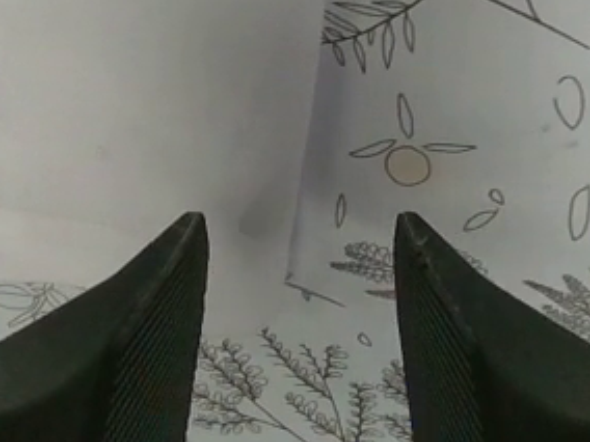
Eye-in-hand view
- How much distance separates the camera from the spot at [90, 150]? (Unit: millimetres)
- The depth is 177 millimetres.
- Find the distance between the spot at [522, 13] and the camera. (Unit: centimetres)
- It's about 13.9 centimetres away.
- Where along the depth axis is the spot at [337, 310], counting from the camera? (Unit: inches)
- I'd say 7.4 inches.
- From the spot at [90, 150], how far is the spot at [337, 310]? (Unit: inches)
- Close to 2.6 inches.
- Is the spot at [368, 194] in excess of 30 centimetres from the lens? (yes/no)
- No
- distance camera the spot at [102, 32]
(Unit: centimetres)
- Around 15.9 centimetres.
